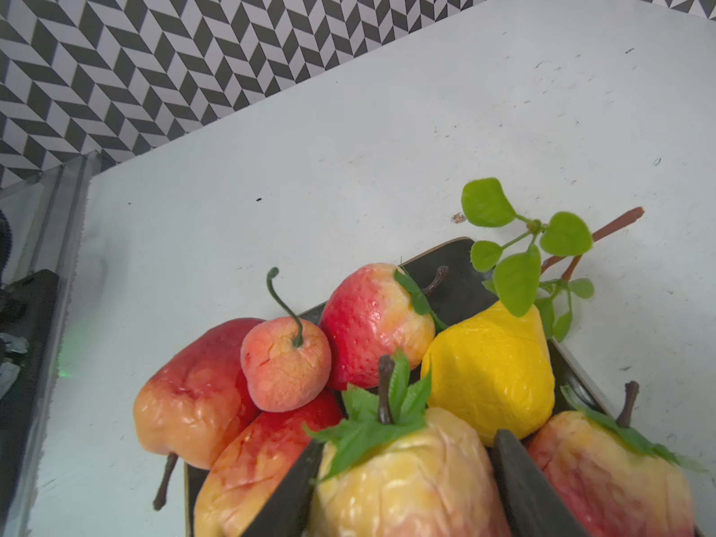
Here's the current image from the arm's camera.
[request] Identify whichever of the pale yellow fruit located at x=408, y=488 and the spot at pixel x=265, y=206 lies farther from the camera.
[reply] the spot at pixel x=265, y=206
[request] What's the spatial distance between the spot at pixel x=253, y=76 and the spot at pixel x=623, y=155? No need to be exact.
[reply] 18 inches
[request] Please give distance of the spot at pixel x=148, y=336 from the pale yellow fruit located at x=408, y=488. No need to be exact.
[reply] 10 inches
[request] At what distance from the camera does the spot at pixel x=123, y=204 appear? No need to be exact.
[reply] 14 inches
[request] What distance separates the spot at pixel x=252, y=458 from the camera? No need to be exact.
[reply] 5 inches
[request] In this picture, how far from the camera is the spot at pixel x=609, y=149? No need to be exact.
[reply] 9 inches
[request] Along the viewing direction, how far away is the spot at pixel x=623, y=155? No need to be exact.
[reply] 9 inches
[request] Let me know whether the spot at pixel x=148, y=336 is farther from the camera than 20 inches.
[reply] no
